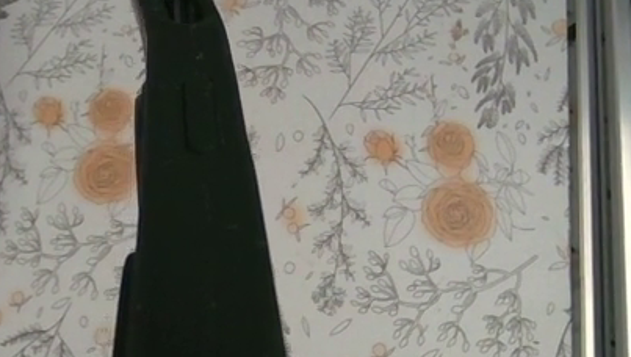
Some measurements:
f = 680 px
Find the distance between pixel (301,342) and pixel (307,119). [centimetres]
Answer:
Best guess: 13.0 cm.
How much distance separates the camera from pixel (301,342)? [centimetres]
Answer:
It's about 37.3 cm away.
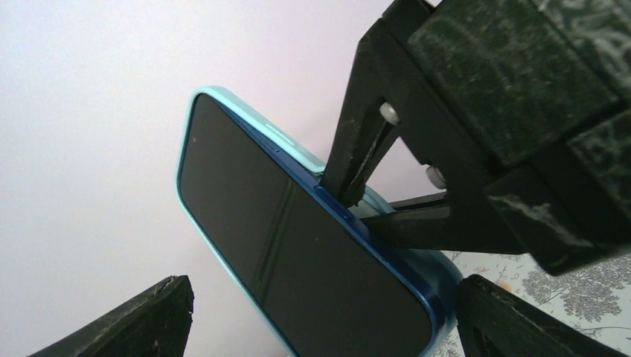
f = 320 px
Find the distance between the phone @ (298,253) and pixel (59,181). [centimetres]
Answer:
Best guess: 33.9 cm.
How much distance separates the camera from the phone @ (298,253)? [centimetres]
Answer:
It's about 12.6 cm away.
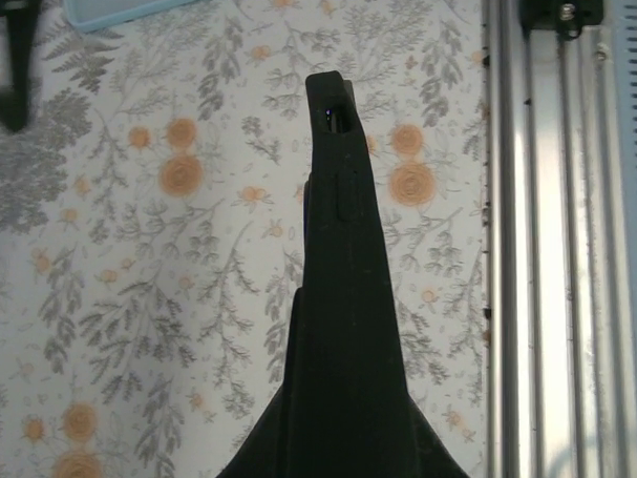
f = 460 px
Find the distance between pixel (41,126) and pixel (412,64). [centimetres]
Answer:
Best guess: 35.0 cm.
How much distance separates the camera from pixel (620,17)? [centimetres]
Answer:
It's about 39.6 cm away.
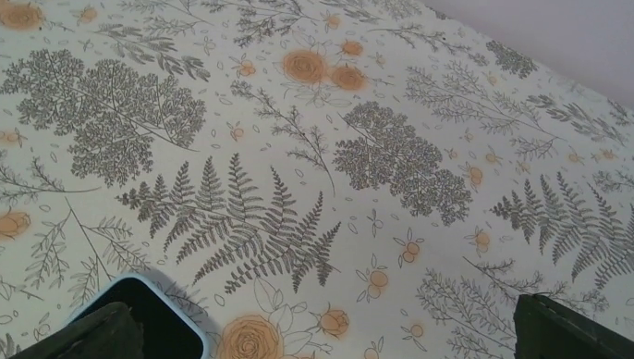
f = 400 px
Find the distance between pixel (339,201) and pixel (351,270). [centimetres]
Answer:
Best guess: 5.4 cm.
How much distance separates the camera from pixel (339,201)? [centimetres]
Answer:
It's about 30.4 cm away.
